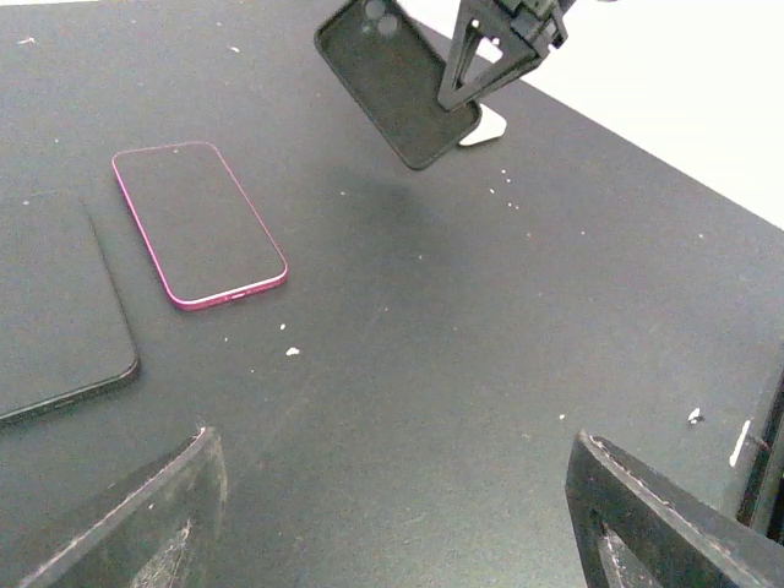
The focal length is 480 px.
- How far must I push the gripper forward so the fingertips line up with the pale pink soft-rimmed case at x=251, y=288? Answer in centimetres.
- 18.5 cm
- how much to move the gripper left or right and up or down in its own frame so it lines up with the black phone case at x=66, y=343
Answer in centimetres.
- Left 16.3 cm / down 5.0 cm
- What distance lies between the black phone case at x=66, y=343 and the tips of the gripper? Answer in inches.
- 8.4 in
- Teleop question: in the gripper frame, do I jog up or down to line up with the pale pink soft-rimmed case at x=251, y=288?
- Down
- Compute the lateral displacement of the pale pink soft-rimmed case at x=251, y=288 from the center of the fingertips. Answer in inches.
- Left 3.4 in
